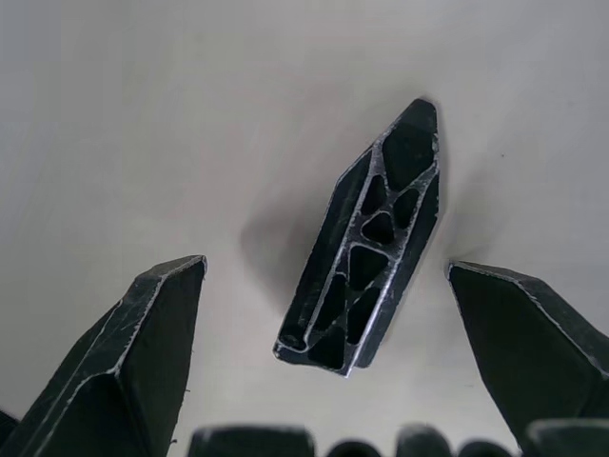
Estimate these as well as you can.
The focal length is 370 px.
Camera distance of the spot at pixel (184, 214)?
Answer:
Roughly 0.118 meters
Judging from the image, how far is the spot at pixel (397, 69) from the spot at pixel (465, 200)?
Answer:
Roughly 0.038 meters
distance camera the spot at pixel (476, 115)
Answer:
Roughly 0.094 meters
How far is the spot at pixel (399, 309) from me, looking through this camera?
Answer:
Roughly 0.107 meters
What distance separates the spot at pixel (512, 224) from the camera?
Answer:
Roughly 0.097 meters
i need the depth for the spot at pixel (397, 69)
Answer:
Roughly 0.095 meters
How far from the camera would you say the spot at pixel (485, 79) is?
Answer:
Roughly 0.092 meters
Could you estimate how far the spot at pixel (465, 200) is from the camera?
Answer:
Roughly 0.098 meters
